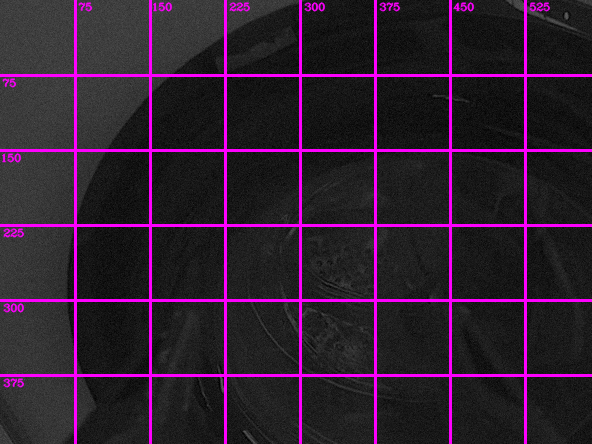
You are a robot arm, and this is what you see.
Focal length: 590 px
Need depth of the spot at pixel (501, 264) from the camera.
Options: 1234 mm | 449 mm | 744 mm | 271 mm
449 mm
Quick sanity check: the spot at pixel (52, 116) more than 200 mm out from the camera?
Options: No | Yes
Yes
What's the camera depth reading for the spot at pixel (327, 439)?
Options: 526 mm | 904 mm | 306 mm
526 mm
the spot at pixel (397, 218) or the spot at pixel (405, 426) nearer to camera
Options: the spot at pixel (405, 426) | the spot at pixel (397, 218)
the spot at pixel (397, 218)
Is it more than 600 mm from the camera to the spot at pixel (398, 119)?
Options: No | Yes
No
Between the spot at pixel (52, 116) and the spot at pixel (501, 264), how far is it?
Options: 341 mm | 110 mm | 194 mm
341 mm
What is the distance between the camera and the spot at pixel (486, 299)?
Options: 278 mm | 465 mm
465 mm
